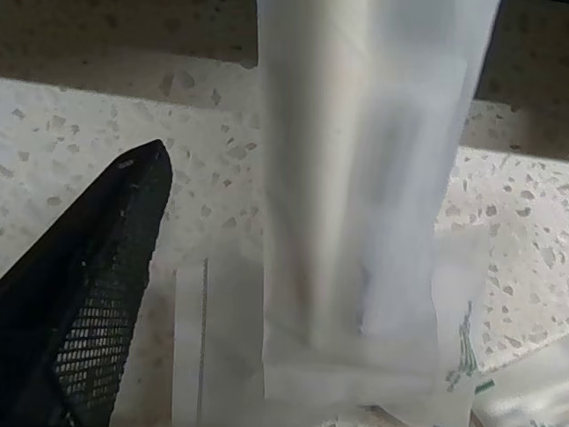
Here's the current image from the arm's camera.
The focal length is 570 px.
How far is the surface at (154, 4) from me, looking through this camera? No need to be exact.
14 cm
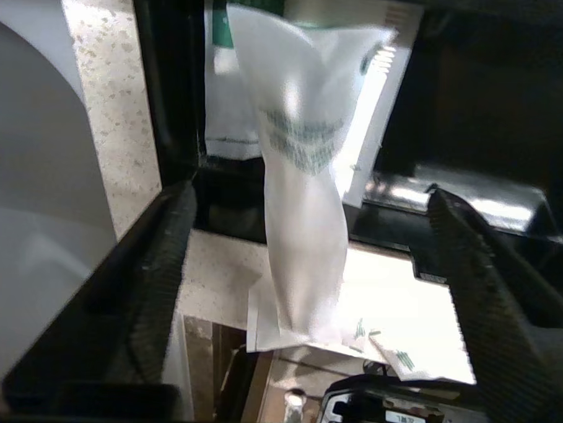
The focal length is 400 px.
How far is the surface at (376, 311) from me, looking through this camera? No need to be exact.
29 cm
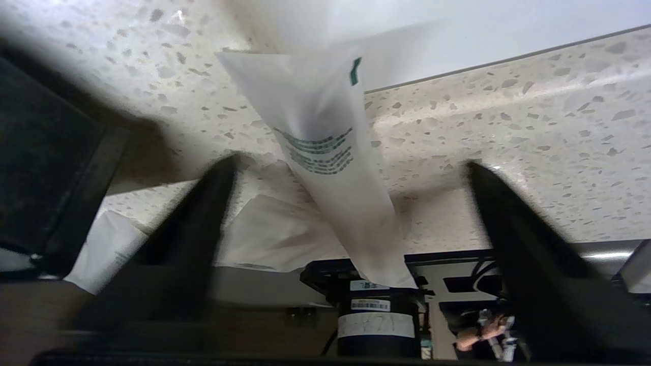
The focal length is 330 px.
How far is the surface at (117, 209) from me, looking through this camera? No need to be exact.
17 cm
